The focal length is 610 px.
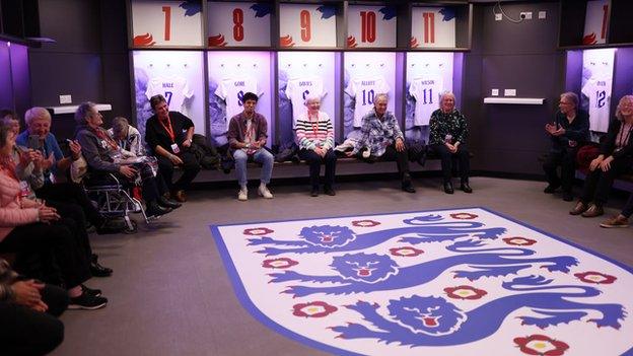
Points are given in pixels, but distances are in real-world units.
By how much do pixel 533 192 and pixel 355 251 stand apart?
3.47 m

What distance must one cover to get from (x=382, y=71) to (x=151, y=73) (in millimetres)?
3071

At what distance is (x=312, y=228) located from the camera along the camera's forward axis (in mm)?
5770

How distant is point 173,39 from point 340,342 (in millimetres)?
5234

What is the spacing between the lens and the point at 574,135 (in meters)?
7.13

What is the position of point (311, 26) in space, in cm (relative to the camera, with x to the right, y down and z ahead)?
(-6, -198, 805)

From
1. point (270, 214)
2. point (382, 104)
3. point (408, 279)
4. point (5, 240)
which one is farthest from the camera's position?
point (382, 104)

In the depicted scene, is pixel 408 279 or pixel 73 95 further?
pixel 73 95

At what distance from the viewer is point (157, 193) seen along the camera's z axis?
19.2 ft

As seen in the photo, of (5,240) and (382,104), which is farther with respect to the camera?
(382,104)

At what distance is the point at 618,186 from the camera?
721cm

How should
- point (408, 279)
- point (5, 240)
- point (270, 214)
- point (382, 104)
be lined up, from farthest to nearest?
point (382, 104), point (270, 214), point (408, 279), point (5, 240)

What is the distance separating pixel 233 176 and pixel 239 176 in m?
0.77

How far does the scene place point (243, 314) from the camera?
374 cm

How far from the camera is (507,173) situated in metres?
8.55

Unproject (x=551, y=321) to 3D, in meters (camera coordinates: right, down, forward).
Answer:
(1.38, 0.84, 3.61)

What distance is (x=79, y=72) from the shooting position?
7.04 metres

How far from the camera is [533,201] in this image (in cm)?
702

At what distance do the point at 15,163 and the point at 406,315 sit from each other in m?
2.69

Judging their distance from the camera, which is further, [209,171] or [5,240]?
[209,171]

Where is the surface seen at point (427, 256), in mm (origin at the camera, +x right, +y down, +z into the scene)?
(885, 623, 4895)

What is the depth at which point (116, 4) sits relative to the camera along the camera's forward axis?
7164 mm

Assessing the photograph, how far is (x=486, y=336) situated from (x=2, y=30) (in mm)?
4980
